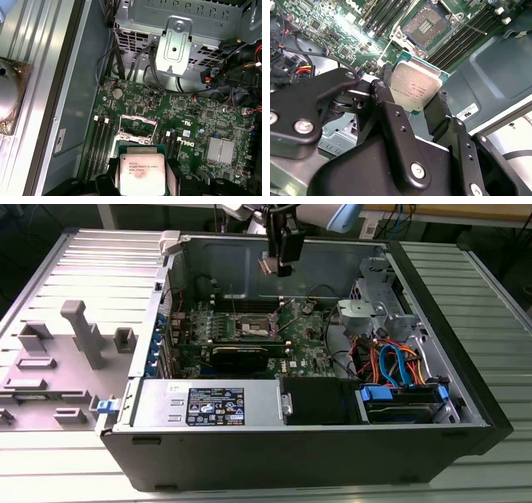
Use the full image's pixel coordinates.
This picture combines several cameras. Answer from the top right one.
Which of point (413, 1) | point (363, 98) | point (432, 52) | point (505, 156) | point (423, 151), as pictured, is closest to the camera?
point (423, 151)

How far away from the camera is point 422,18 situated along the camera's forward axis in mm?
259

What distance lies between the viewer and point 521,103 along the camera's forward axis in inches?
6.68

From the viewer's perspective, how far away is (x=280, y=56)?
243mm

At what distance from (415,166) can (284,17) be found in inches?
12.16

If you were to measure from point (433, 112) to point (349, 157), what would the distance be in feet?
0.31

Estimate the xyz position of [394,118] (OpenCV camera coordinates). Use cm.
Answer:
(-0.3, 1.0, 8.3)

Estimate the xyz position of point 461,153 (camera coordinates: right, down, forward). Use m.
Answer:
(0.030, 0.028, 0.086)

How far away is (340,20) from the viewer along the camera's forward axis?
265 mm

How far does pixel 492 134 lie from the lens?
1.226 feet

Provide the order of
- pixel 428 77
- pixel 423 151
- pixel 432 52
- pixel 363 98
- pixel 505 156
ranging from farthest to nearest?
1. pixel 505 156
2. pixel 432 52
3. pixel 428 77
4. pixel 363 98
5. pixel 423 151

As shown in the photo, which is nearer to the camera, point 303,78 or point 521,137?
point 303,78

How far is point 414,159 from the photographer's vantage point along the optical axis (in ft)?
0.22

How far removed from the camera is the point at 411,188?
0.189ft

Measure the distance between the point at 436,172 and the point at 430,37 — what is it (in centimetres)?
24.1

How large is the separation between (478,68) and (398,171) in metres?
0.25

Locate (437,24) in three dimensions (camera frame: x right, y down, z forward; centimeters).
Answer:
(5.6, -11.4, 26.4)

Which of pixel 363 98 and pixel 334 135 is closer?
pixel 363 98

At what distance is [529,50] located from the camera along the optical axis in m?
0.21

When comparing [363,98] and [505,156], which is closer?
[363,98]

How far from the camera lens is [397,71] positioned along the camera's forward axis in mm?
137

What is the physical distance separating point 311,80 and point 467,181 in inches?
3.34

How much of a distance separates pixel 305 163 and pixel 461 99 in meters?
0.23
